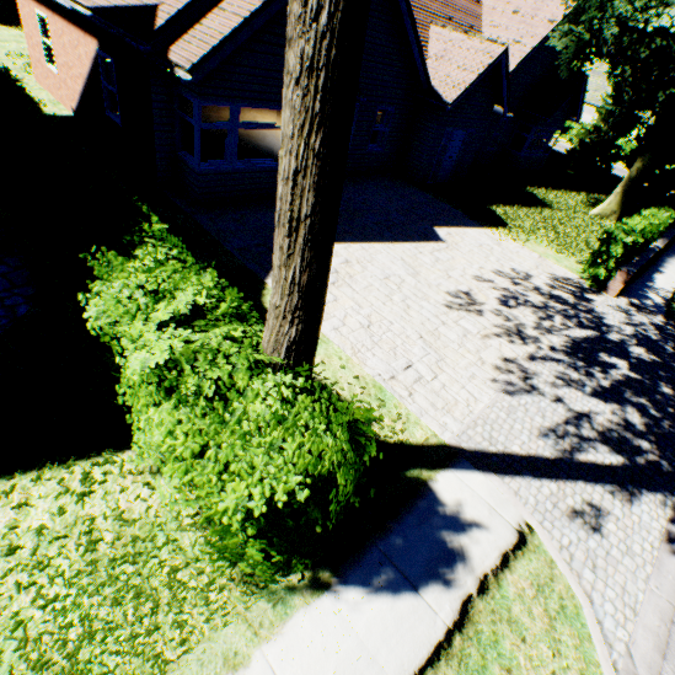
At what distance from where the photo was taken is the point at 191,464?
321 cm

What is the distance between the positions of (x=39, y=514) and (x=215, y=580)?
207cm

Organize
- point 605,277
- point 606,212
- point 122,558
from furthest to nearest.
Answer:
1. point 606,212
2. point 605,277
3. point 122,558

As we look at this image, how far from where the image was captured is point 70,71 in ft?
42.2

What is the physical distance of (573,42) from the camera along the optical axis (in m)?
16.6

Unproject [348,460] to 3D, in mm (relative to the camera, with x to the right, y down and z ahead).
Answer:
(99, 1033, 3292)

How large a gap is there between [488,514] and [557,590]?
44.4 inches

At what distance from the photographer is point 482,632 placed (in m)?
4.30

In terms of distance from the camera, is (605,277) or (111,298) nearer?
(111,298)

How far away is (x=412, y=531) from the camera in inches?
198

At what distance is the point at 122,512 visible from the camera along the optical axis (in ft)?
15.0

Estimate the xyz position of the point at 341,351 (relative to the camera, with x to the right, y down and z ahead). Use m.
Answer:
(0.09, 0.27, 7.57)

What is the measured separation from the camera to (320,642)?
396 cm

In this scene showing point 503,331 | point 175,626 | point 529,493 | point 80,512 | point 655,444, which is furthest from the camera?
point 503,331

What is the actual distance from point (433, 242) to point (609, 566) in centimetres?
957

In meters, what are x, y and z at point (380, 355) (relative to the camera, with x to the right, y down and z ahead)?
(0.86, 0.37, 7.71)

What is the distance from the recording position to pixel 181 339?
3793 millimetres

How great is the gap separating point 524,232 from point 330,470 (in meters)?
14.9

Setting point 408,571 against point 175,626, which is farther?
point 408,571

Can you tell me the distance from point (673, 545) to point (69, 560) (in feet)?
26.5

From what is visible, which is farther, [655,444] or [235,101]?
[235,101]

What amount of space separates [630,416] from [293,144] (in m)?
8.56

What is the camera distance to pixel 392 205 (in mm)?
14263
